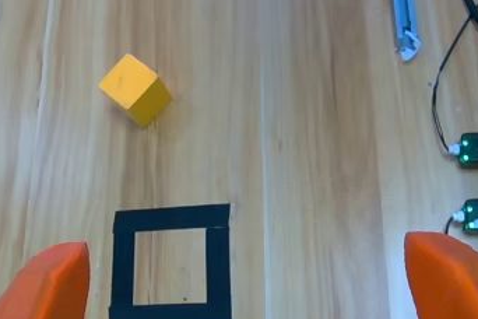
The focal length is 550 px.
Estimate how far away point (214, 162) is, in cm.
46.8
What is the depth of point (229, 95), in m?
0.482
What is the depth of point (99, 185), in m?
0.491
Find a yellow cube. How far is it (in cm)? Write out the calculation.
Position in the image: (133, 86)
Opposite edges: (114, 68), (160, 111)
Apparent span = √((160 − 114)² + (111 − 68)²) = 63 px
True span ≈ 5.3 cm
Depth = focal length × true span ÷ apparent span = 550 × 5.3 ÷ 63 = 46.3 cm
